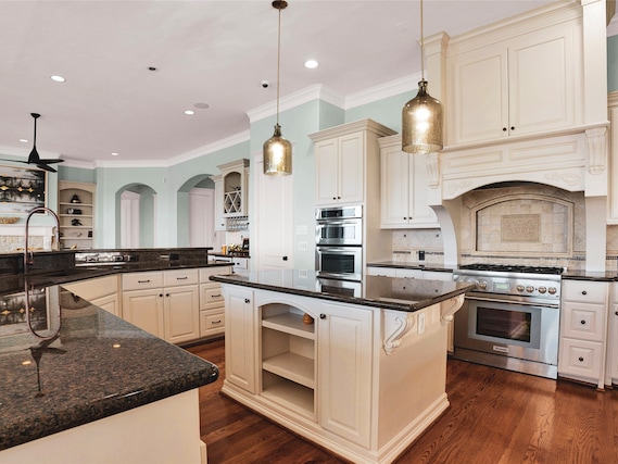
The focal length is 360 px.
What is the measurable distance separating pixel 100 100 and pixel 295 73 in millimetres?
2756

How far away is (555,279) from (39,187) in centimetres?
880

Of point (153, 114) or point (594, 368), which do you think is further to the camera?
point (153, 114)

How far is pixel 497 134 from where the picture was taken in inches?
124

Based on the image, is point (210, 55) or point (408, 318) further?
point (210, 55)

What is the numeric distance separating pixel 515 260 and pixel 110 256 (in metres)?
4.18

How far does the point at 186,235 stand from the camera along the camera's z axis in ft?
26.3

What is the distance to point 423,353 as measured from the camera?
7.20 feet

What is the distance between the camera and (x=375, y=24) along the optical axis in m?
3.11

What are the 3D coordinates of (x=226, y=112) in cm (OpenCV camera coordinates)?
(-120, -174, 525)

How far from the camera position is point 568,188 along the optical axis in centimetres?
286

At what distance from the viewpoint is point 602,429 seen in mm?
2209

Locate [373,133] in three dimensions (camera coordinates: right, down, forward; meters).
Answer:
(0.72, -1.10, 4.00)

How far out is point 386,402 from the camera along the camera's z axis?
6.18 feet

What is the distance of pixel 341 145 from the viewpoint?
409cm

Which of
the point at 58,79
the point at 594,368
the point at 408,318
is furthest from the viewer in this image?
the point at 58,79

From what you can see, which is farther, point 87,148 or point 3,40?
point 87,148

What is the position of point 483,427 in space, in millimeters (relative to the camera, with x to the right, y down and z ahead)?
(1098, 1227, 2244)

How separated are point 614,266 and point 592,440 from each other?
1689 millimetres

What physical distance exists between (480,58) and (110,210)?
789cm

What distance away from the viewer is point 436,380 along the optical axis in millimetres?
2367

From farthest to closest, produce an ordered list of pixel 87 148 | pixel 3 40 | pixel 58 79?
1. pixel 87 148
2. pixel 58 79
3. pixel 3 40

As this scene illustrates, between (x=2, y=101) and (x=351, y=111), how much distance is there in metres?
4.59
